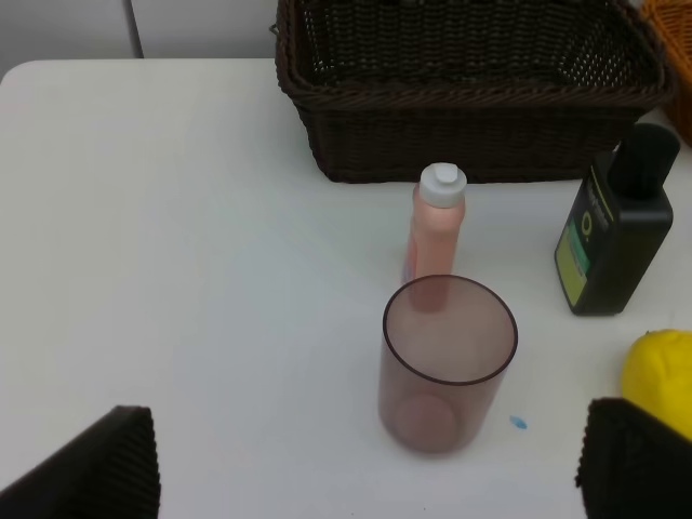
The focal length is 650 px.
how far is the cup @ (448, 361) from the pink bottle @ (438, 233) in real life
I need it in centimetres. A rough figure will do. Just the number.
8
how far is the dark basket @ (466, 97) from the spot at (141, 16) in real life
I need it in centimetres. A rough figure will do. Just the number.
41
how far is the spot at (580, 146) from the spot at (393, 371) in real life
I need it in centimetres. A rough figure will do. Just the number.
29
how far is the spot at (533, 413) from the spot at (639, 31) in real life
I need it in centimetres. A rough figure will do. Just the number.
34
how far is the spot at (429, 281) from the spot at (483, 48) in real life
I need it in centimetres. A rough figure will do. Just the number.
40
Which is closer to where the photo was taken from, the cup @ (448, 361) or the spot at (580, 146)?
cup @ (448, 361)
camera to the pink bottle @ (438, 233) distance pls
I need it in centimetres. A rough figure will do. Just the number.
40
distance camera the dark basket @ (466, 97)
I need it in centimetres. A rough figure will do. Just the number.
48
